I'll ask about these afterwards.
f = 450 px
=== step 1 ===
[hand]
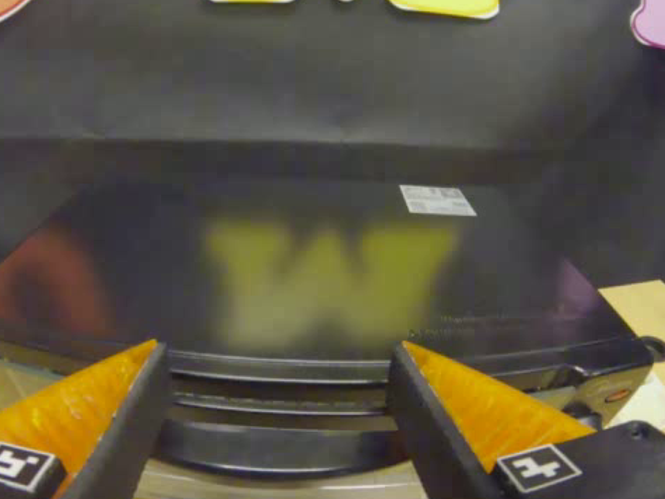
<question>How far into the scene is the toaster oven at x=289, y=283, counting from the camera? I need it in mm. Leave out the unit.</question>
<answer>218</answer>
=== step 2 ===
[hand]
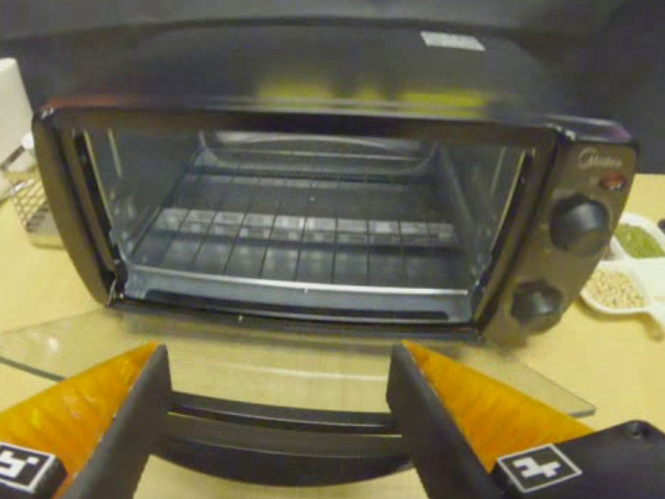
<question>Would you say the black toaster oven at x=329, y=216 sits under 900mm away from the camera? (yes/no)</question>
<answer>yes</answer>
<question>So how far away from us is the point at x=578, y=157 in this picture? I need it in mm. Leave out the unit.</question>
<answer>200</answer>
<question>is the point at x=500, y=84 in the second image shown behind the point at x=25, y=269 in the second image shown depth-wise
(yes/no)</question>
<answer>no</answer>
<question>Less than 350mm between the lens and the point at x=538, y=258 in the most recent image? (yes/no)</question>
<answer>yes</answer>
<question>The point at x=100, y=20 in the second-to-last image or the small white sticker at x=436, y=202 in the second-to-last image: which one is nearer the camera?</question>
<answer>small white sticker at x=436, y=202 in the second-to-last image</answer>
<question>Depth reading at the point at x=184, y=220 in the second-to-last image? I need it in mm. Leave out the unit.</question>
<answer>268</answer>
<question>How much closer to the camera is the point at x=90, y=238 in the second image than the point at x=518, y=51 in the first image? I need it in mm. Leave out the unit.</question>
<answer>216</answer>
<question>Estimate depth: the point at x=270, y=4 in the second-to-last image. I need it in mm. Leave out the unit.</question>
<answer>425</answer>
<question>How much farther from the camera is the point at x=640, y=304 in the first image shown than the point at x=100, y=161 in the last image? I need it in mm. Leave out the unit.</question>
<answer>274</answer>
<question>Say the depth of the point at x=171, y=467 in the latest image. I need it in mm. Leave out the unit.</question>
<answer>234</answer>
